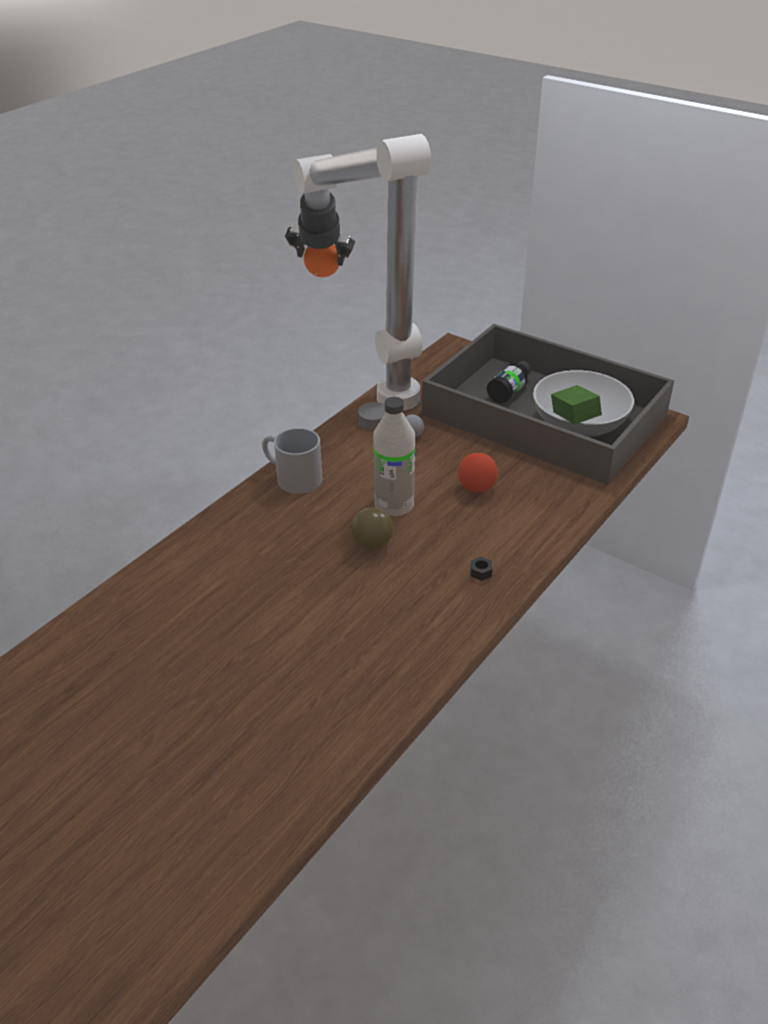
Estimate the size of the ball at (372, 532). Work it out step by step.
Real span ≈ 6.5 cm
Edges: (372, 507), (372, 549)
Apparent span = 549 − 507 = 42 px
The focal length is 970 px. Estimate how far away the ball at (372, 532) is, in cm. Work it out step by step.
Depth = focal length × real span / apparent span = 970 × 6.5 / 42 = 150.1 cm
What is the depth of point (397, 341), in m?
1.744
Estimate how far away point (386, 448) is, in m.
1.506
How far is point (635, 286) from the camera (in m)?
2.122
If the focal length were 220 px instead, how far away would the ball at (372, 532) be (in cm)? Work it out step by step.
Depth = focal length × real span / apparent span = 220 × 6.5 / 42 = 34.0 cm
